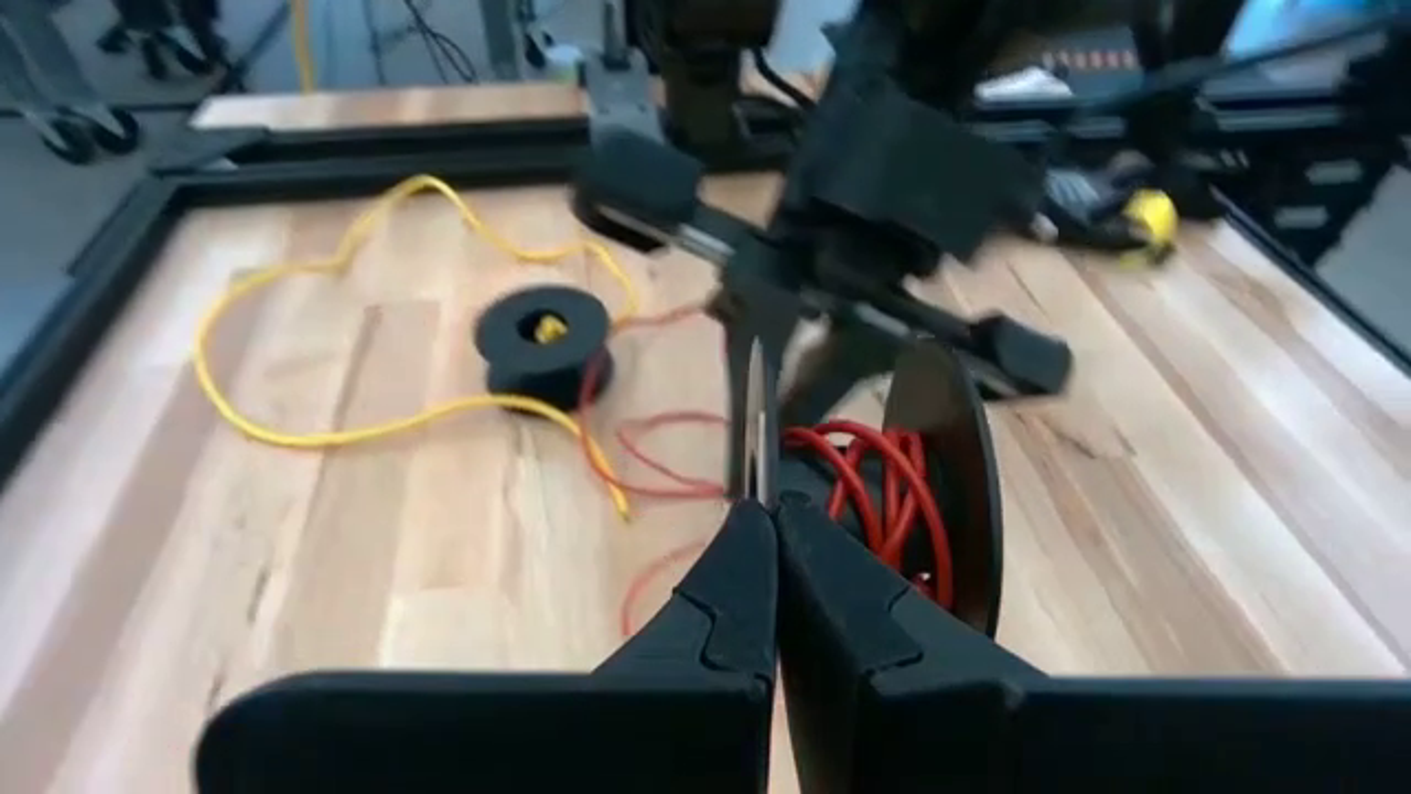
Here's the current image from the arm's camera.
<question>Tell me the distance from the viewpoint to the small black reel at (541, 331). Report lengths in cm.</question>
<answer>36.9 centimetres.</answer>
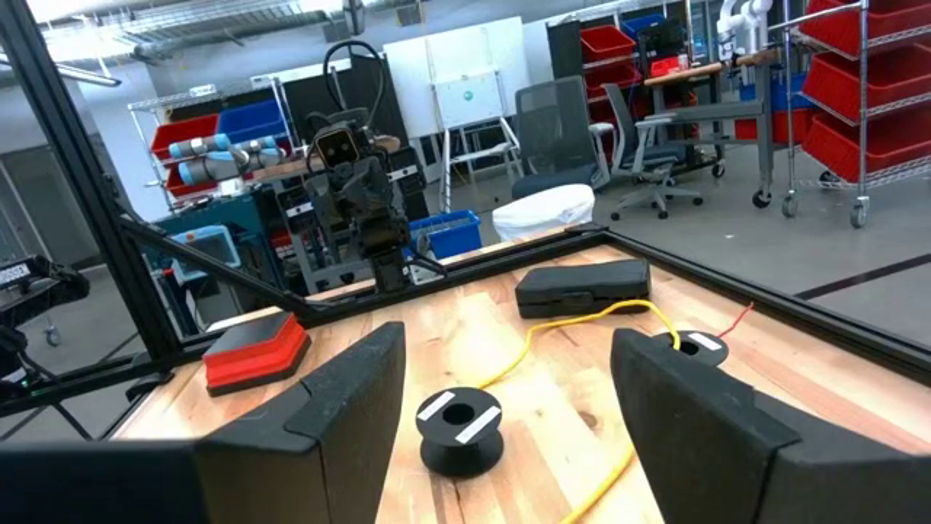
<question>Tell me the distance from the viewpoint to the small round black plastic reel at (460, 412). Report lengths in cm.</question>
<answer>37.9 centimetres.</answer>
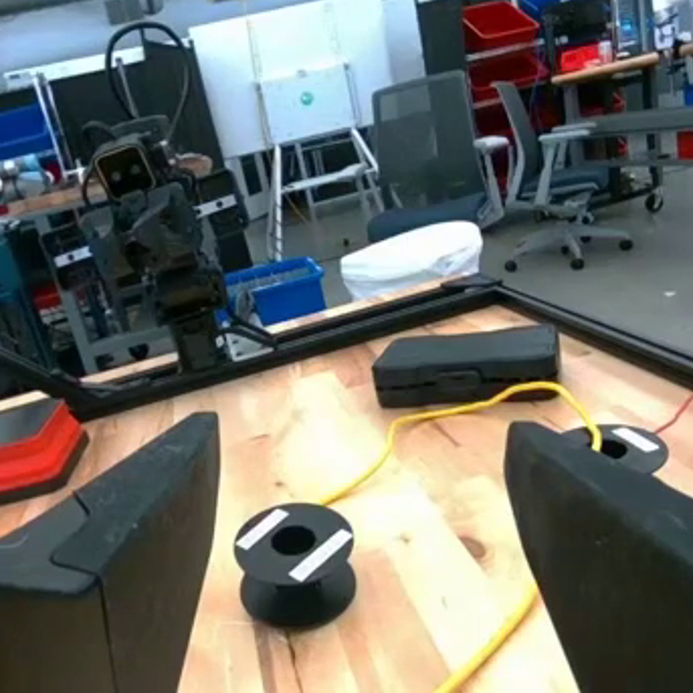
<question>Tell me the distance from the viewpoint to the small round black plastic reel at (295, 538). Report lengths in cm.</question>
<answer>37.9 centimetres.</answer>
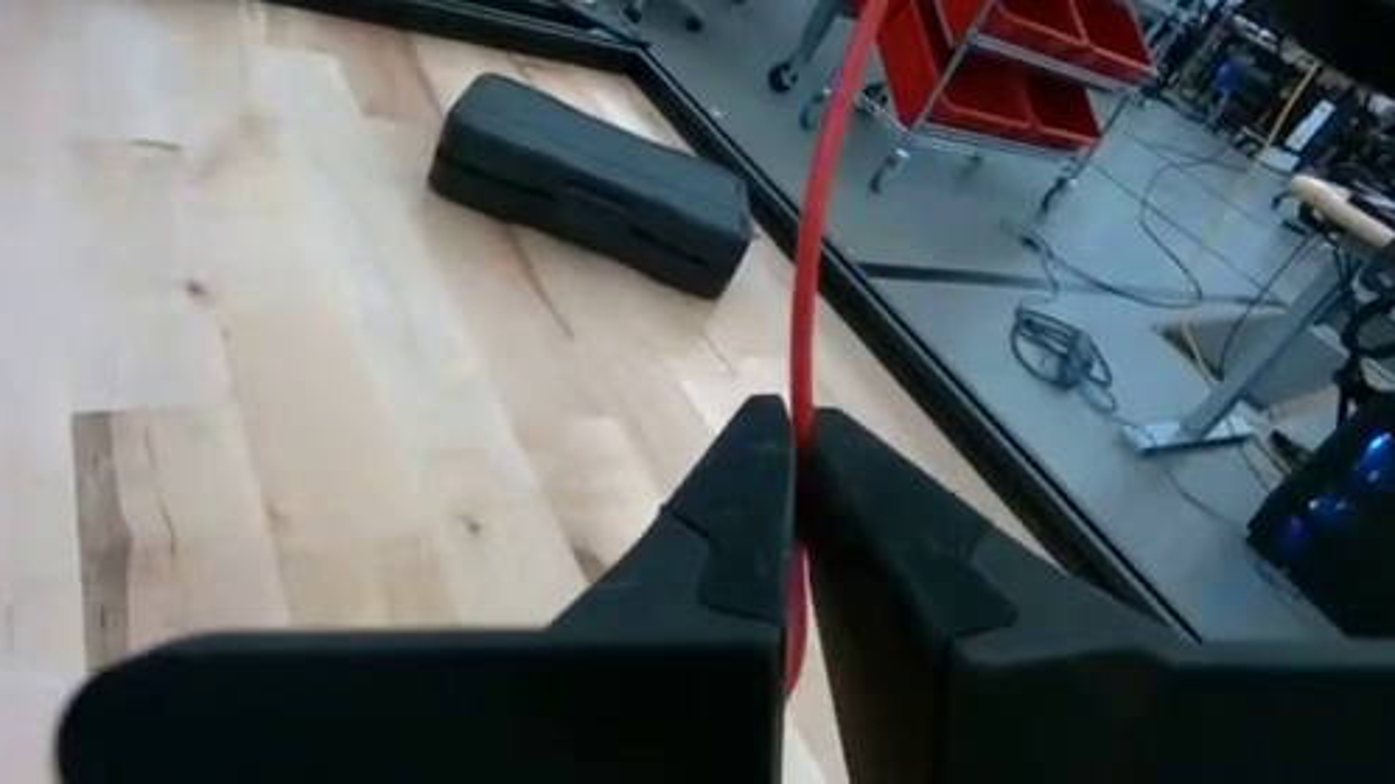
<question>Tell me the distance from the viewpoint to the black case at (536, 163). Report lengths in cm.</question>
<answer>42.6 centimetres.</answer>
